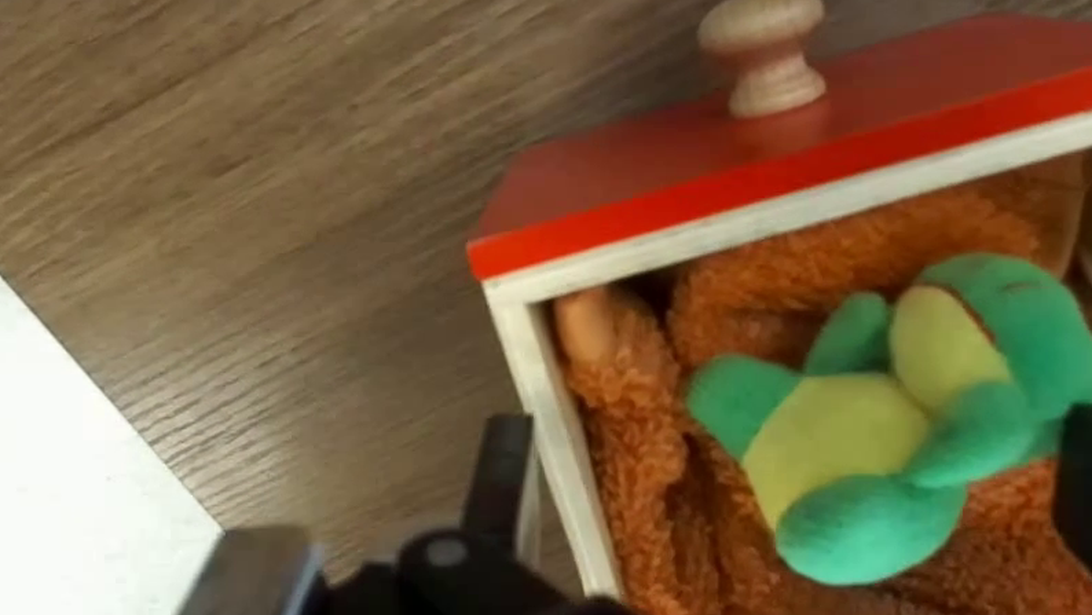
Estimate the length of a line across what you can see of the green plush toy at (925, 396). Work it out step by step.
Real size: about 5.8 cm
Endpoints: (756, 497), (1077, 306)
Size in pixels = sqrt((1077 - 756)^2 + (497 - 306)^2) = 374 px
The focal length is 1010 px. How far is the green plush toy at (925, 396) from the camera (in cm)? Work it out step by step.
Distance from the camera = focal length * real size / size in pixels = 1010 * 5.8 / 374 = 15.7 cm
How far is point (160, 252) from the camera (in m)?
0.26
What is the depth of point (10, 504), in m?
1.11
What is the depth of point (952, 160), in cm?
14.7
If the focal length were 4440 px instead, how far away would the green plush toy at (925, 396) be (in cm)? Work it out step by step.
Distance from the camera = focal length * real size / size in pixels = 4440 * 5.8 / 374 = 68.9 cm
